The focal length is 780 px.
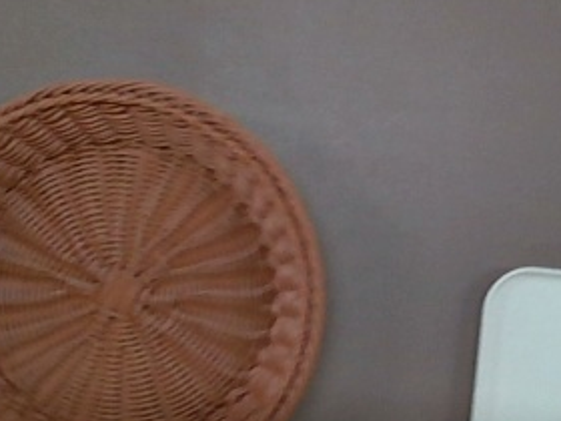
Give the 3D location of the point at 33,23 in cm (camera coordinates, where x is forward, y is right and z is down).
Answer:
(59.7, -17.9, -13.5)

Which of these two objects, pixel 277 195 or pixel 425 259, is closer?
pixel 277 195

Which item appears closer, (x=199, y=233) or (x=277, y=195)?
(x=277, y=195)

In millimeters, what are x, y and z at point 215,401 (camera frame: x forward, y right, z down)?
(564, -47, 141)

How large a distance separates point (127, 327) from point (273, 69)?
218 mm

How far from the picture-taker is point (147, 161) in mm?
573

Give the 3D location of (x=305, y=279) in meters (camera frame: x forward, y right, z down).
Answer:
(0.524, 0.017, 0.047)

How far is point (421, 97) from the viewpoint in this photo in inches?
22.91

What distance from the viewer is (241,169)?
54.4 centimetres

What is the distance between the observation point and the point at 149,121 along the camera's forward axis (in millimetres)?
547

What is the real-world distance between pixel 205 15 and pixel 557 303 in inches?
13.31

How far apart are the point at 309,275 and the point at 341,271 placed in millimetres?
64

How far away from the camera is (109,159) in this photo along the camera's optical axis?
22.65 inches

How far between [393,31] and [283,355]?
0.824 ft

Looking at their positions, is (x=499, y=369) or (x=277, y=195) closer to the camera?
(x=277, y=195)

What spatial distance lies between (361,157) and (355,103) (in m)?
0.04

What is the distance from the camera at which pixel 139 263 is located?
57.2cm

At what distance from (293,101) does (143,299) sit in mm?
183

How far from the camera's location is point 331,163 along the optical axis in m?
0.58

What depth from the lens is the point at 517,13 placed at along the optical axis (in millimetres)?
581

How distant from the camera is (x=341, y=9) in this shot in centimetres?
58.7
